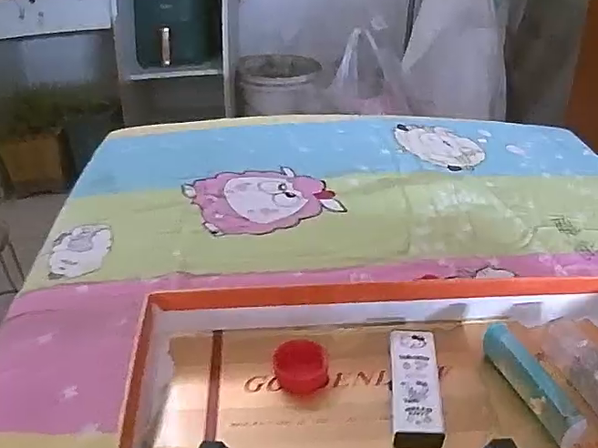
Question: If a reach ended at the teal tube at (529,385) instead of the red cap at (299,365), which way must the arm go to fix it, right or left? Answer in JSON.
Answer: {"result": "left"}

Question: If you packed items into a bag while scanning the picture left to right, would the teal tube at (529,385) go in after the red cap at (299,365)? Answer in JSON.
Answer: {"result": "yes"}

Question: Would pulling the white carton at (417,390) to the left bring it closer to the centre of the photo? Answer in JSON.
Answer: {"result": "yes"}

